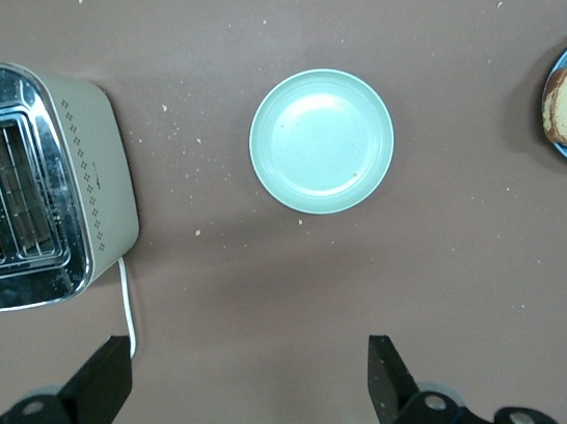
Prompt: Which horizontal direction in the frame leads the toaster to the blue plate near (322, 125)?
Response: right

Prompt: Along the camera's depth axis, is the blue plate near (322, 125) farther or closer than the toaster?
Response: farther

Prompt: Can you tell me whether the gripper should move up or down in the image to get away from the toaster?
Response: down

